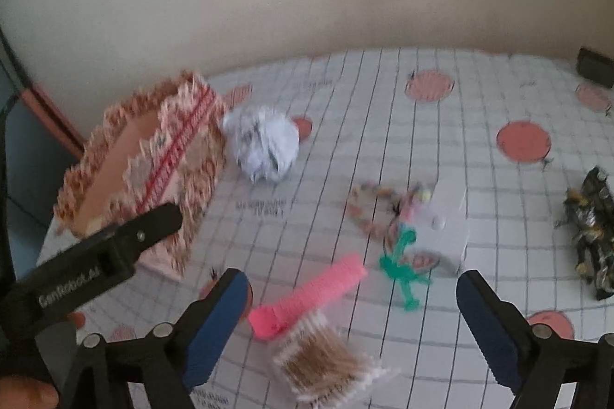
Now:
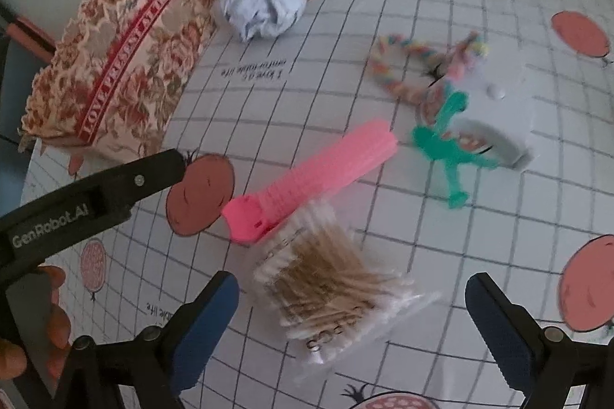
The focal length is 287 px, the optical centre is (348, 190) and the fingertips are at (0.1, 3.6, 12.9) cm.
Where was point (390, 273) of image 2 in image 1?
[365, 357]
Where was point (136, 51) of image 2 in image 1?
[167, 184]
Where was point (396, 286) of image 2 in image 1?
[370, 365]
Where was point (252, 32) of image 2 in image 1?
[258, 175]
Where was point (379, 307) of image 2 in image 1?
[358, 378]
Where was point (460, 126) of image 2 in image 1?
[414, 251]
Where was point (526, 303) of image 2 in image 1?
[472, 371]
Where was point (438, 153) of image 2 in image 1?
[396, 275]
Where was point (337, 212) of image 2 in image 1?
[328, 318]
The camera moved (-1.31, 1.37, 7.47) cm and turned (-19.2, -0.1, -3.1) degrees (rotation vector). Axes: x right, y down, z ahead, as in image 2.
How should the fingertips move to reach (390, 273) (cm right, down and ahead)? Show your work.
In image 1: (365, 357)
Lens distortion: significant, but it mostly cancels in the depth
Corrected for the turn = (365, 357) rotated by (19.2, 0.1, 3.1) degrees = (358, 246)
Disparity in x = 358 − 390 = -32 px
Pixels from centre = 358 − 348 = 10 px
Depth = (focal length × move right − pixels from centre × move ahead) ÷ disparity = (287 × (-1.31) − 10 × 7.47) ÷ (-32) = (-375.97 − 74.7) ÷ (-32) = -450.67 ÷ (-32) = 14.1 cm
Right of the camera ≈ 2.1 cm
Down from the camera ≈ 4.3 cm
From the fingertips = (right, down, depth) − fingertips = (2.1, 4.3, 14.1) − (0.1, 3.6, 12.9) = (2.0, 0.7, 1.2) cm
Would the fingertips close on that exact spot? maybe
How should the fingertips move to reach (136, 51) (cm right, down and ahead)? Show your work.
In image 1: (167, 184)
Lens distortion: too large to triangulate
Depth by eye ≈ 16.5 cm
Right of the camera ≈ -17.5 cm
Down from the camera ≈ -11.5 cm
From the fingertips = (right, down, depth) − fingertips = (-17.5, -11.5, 16.5) − (0.1, 3.6, 12.9) = (-17.6, -15.1, 3.6) cm
Would the fingertips close on that exact spot? no
